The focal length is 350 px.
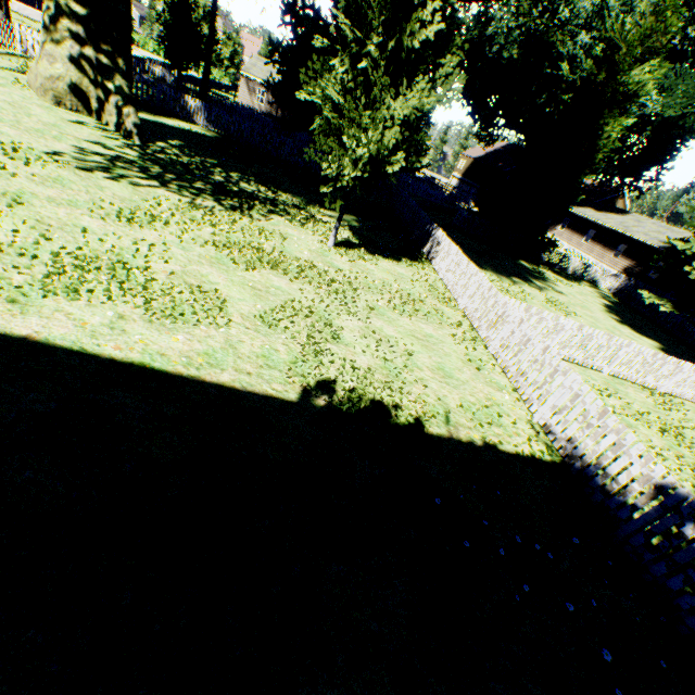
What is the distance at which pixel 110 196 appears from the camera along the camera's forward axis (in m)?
8.63

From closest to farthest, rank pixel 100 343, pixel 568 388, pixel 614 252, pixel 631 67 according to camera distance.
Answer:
pixel 100 343, pixel 568 388, pixel 631 67, pixel 614 252

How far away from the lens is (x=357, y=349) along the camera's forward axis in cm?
710

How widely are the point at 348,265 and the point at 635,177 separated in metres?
46.3

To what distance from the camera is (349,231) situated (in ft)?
46.4

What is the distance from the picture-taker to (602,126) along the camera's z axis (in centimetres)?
2195

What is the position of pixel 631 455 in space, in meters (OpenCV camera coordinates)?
(4.41, 1.68, 5.40)

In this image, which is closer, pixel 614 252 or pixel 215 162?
pixel 215 162

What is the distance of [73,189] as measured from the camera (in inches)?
322

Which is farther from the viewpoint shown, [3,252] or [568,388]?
[568,388]

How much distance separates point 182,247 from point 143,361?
4051 mm

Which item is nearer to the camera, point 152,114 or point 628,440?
point 628,440

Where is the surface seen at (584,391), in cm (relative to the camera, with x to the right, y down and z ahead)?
(439, 81, 643)

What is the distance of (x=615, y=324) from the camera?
747 inches

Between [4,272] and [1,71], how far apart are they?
1660 centimetres

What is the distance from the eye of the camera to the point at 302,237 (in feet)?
37.2

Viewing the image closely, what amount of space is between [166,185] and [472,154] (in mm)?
68761

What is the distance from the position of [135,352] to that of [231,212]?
7.84 metres

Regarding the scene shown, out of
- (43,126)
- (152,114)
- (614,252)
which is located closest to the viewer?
(43,126)

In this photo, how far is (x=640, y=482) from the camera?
5191 mm

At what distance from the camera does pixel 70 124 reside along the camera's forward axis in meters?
12.0

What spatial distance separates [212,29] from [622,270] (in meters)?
41.5

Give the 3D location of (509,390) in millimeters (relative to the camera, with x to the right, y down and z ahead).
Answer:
(3737, 988, 8000)
